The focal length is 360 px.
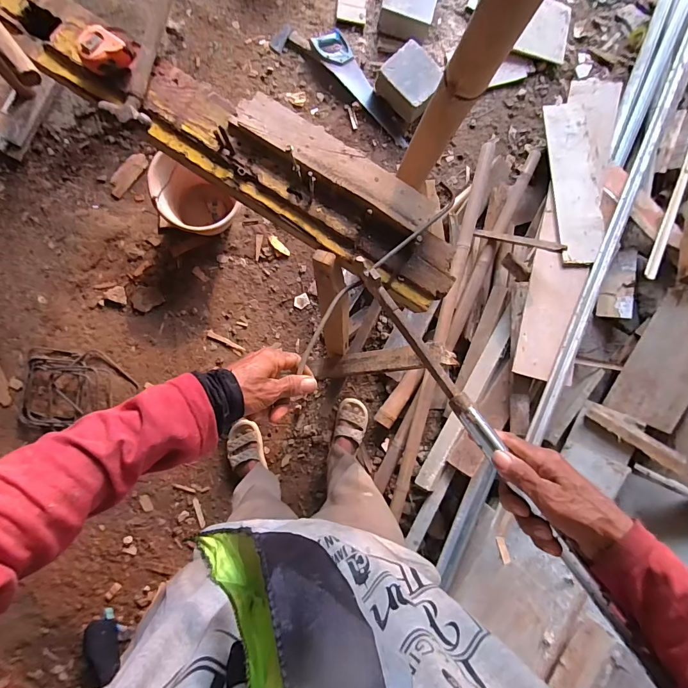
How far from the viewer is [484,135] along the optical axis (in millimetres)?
1557

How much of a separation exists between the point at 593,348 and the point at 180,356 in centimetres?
151.2

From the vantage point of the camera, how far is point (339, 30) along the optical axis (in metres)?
1.512

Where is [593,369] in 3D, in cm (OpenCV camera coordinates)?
(89.3, 9.3, 129.3)

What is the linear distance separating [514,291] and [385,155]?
774 mm

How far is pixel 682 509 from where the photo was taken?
3.559ft

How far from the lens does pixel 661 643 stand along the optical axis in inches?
12.20

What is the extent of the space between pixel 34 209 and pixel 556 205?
1.914 m

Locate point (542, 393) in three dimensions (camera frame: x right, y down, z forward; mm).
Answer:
(640, 160, 1163)

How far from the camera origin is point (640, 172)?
1319 millimetres

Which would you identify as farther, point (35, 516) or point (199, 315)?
point (199, 315)

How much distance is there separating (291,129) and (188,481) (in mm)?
1228

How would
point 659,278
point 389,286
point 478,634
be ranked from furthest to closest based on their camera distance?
point 659,278 > point 389,286 > point 478,634

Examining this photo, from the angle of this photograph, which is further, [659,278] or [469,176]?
[469,176]

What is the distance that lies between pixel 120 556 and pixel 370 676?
1.609 metres

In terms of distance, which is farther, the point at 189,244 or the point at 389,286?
the point at 189,244

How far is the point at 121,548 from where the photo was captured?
1.309 meters

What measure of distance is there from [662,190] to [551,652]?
1.603 meters

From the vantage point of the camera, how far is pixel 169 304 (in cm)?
133.7

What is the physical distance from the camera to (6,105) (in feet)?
4.161

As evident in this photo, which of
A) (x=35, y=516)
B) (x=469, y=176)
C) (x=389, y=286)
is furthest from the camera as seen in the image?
(x=469, y=176)

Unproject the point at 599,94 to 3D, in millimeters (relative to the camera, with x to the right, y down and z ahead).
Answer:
(1036, -1012, 1466)

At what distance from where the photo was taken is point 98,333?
1302 mm
